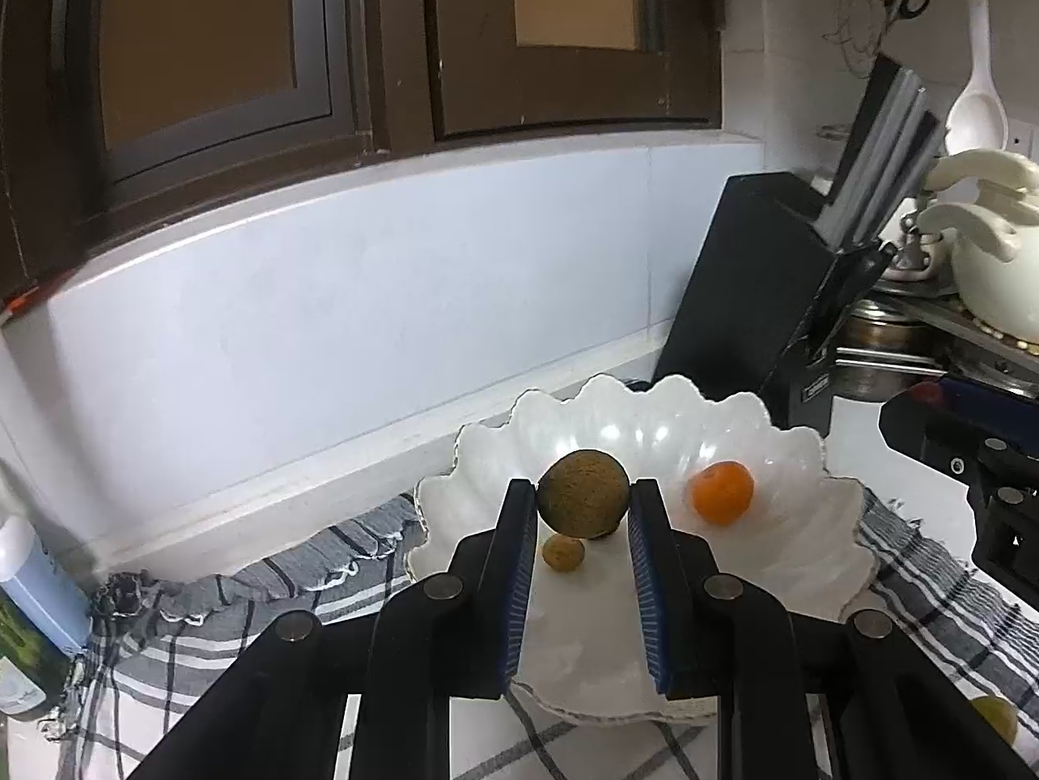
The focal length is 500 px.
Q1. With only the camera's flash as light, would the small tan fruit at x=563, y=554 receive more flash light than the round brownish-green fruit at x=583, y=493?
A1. No

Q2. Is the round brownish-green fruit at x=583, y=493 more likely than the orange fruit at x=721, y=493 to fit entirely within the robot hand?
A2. Yes

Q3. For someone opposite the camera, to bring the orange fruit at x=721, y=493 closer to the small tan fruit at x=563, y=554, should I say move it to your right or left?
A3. Right

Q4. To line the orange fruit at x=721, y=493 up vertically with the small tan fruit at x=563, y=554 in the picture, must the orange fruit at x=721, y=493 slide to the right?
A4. No

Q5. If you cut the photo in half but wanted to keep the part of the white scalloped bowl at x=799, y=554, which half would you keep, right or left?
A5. Right

